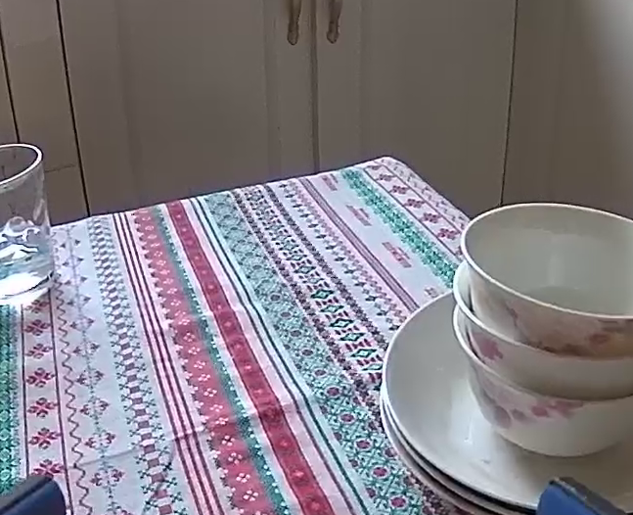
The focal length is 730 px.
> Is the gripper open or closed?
The gripper is open.
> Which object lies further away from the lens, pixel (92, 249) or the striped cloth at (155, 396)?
Pixel (92, 249)
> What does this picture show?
A table with a patterned cloth holds stacked bowls on plates and a clear glass, with pale cabinet doors behind it.
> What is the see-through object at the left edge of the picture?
It is a clear drinking glass.
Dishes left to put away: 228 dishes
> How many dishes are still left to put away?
228 dishes
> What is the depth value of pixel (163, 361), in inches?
17.3 in
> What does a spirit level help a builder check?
It helps check whether a surface is perfectly horizontal or vertical.
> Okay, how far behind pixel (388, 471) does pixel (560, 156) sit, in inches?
33.0 in
